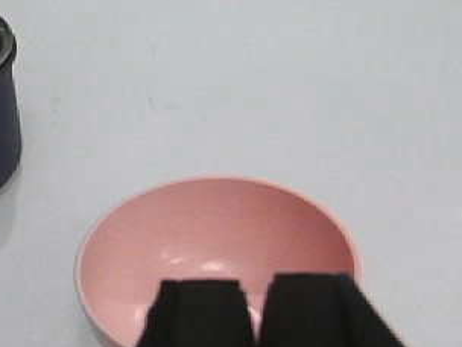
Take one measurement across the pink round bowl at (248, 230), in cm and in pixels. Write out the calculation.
Actual span ≈ 13.6 cm
Opposite edges: (76, 287), (338, 223)
Apparent span = √((338 − 76)² + (287 − 223)²) = 270 px
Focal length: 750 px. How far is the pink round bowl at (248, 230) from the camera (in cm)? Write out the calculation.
Depth = focal length × actual span ÷ apparent span = 750 × 13.6 ÷ 270 = 37.8 cm
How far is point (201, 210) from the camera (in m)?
0.413
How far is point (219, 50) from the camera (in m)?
0.685
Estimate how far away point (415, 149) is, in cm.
55.3
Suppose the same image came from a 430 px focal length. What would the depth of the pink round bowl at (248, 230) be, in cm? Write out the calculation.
Depth = focal length × actual span ÷ apparent span = 430 × 13.6 ÷ 270 = 21.7 cm
